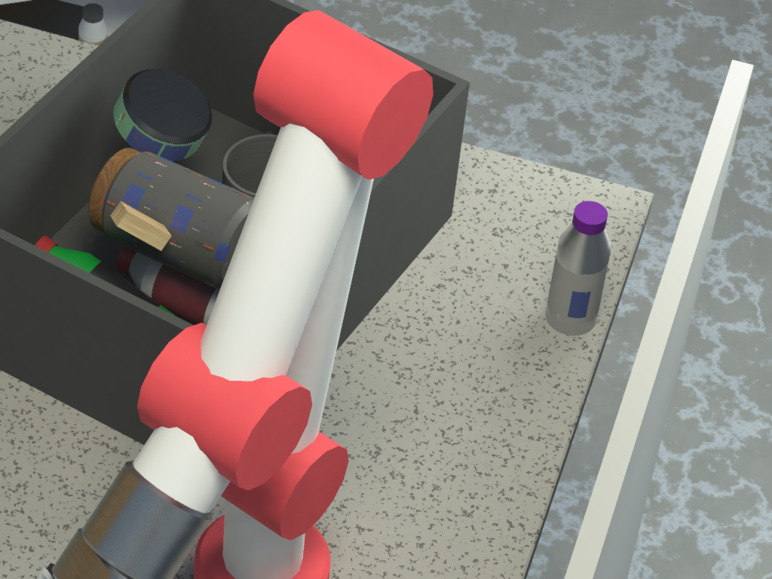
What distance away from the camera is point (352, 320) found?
218.7cm

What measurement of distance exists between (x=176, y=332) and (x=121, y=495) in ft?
0.921

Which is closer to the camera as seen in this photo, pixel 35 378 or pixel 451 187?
pixel 35 378

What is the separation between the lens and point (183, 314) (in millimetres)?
2160

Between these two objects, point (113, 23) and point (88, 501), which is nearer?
point (88, 501)

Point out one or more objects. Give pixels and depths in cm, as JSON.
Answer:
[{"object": "block", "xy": [140, 225], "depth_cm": 206.2}, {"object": "bottle", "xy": [579, 271], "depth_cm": 216.0}]

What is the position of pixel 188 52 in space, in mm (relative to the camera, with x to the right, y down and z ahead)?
(-191, -229, 2341)

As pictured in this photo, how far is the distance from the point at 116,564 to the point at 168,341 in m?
0.317

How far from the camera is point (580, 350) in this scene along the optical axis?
220.7 centimetres

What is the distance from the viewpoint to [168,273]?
2157 millimetres

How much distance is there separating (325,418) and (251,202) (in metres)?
0.201

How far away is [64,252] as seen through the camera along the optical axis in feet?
7.004

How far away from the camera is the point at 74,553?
1.736 m

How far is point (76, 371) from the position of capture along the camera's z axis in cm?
207.6

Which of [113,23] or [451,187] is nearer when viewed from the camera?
[451,187]

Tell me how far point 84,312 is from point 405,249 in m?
0.351

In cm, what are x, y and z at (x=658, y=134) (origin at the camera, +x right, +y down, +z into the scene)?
(40.7, -23.1, 362.0)

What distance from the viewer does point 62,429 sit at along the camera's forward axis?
2.096 meters
